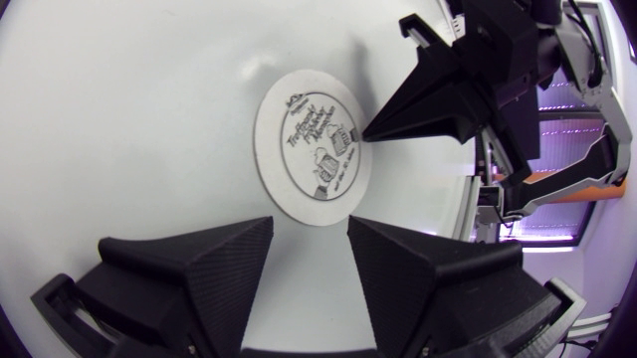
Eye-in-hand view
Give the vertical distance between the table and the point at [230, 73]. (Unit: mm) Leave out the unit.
0
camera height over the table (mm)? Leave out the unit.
104
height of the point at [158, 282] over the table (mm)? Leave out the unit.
41
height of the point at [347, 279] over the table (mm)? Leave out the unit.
0
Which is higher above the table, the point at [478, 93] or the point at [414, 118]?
point at [478, 93]
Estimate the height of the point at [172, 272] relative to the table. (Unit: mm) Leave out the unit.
46
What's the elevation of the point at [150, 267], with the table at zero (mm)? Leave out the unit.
41
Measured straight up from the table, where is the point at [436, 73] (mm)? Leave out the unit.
66
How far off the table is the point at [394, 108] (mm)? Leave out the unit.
32
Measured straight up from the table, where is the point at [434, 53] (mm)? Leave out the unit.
66
